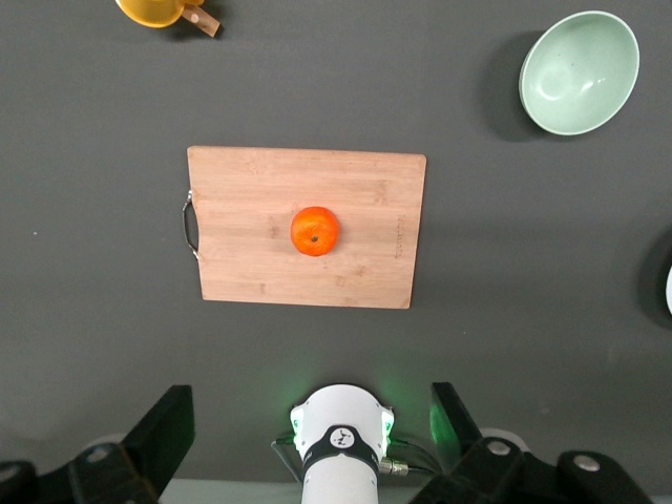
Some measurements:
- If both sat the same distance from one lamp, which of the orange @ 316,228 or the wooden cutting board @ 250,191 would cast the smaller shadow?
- the orange
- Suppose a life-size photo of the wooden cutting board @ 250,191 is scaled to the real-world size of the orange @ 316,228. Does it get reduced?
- yes
